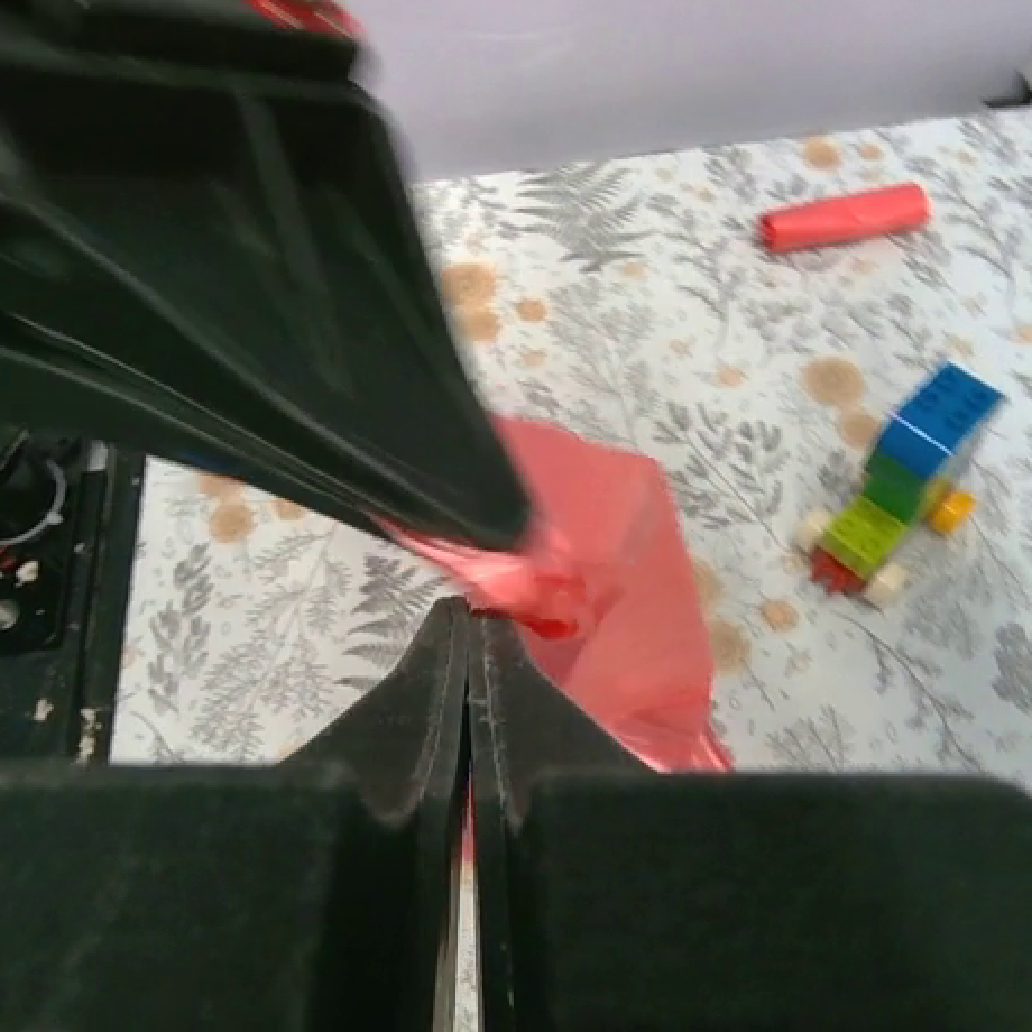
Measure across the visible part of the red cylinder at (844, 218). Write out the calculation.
True span: about 12.5 cm
Endpoints: (758, 237), (929, 201)
Span in pixels = sqrt((929 - 758)^2 + (237 - 201)^2) = 175 px
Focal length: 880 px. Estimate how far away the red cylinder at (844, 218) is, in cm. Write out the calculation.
Depth = focal length * true span / span in pixels = 880 * 12.5 / 175 = 62.9 cm
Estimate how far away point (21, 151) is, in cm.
11.9
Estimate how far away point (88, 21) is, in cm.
11.7
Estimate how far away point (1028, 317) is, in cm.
59.1
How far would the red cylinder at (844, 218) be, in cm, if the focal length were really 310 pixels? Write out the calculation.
Depth = focal length * true span / span in pixels = 310 * 12.5 / 175 = 22.1 cm
